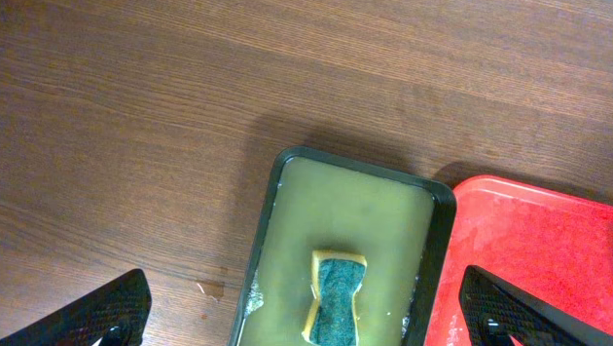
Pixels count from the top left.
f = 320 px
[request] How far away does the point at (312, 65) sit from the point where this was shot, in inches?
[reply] Around 14.0in.
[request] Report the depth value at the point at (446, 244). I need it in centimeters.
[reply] Its depth is about 31.9cm.
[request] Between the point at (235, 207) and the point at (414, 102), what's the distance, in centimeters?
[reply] My estimate is 23.1cm.
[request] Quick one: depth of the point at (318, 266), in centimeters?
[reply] The camera is 32.1cm from the point at (318, 266).
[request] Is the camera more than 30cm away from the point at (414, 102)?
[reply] yes
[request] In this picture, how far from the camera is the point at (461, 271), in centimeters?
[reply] Its depth is about 34.8cm.
